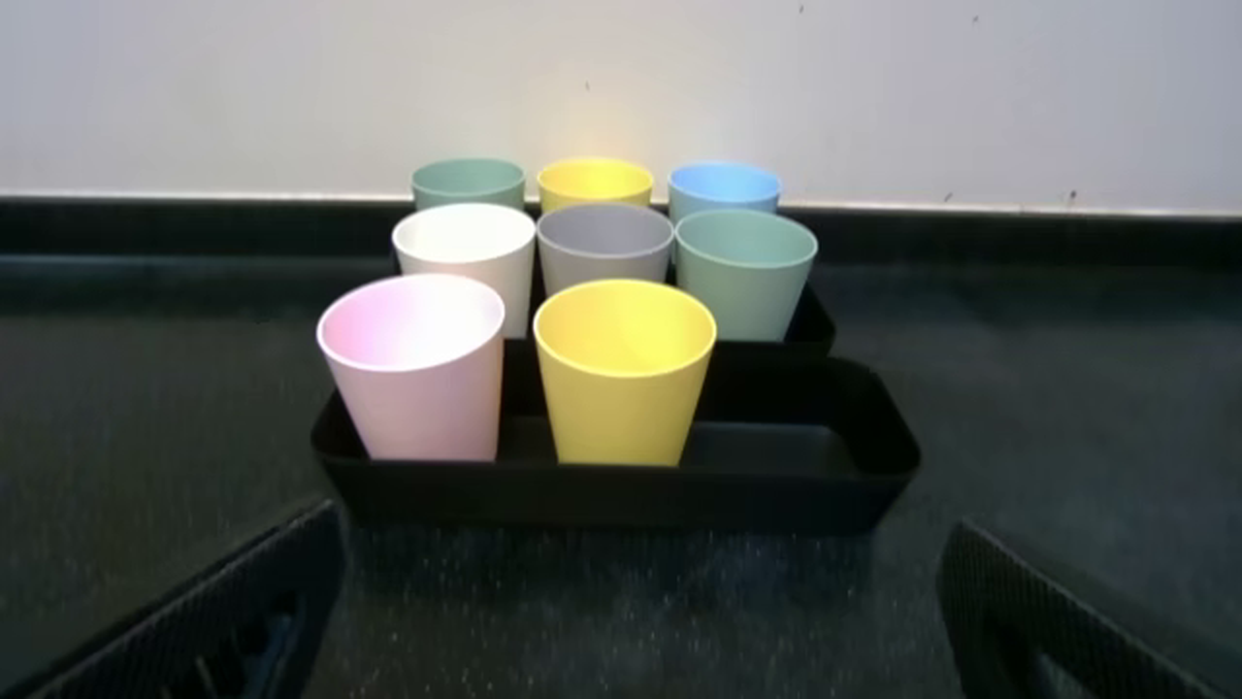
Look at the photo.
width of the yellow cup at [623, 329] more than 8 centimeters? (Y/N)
N.
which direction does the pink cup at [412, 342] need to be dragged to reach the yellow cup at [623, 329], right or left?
Right.
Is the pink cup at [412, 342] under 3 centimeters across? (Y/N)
N.
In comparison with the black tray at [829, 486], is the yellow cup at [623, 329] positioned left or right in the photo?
Left.
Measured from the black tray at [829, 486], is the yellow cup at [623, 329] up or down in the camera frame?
Up.
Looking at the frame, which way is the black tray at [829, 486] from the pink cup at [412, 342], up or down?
Down.
